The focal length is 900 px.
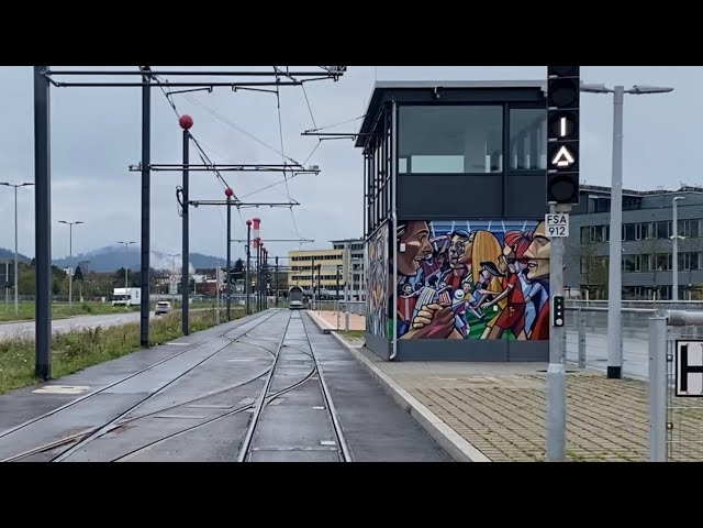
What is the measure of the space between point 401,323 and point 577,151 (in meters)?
13.2

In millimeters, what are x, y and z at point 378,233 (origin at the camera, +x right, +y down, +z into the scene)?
(748, -840, 24922)

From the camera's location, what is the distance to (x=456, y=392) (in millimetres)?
15328

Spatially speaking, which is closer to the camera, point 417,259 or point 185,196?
point 417,259

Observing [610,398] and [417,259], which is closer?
[610,398]

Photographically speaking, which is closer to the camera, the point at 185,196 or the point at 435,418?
the point at 435,418

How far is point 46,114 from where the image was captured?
1827cm

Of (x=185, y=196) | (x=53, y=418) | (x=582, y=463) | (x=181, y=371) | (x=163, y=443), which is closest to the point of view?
(x=582, y=463)

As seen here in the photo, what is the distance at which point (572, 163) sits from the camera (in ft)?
29.3

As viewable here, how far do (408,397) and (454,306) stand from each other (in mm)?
7451

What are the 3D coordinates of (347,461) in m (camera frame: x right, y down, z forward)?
(-0.04, 2.14, 9.74)

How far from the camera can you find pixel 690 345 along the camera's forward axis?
724 cm

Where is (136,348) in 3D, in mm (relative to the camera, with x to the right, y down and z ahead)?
(-7163, 2803, 29906)

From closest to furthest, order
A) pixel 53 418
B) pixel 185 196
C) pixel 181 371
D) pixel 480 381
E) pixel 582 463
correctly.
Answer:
pixel 582 463
pixel 53 418
pixel 480 381
pixel 181 371
pixel 185 196

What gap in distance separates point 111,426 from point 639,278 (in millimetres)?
50740

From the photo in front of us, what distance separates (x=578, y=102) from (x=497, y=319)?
43.0 feet

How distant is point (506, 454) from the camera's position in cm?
930

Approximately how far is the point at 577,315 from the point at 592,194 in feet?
128

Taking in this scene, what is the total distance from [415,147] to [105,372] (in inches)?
362

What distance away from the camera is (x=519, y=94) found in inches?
848

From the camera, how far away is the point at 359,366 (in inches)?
905

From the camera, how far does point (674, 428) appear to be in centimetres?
751

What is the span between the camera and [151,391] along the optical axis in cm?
1712
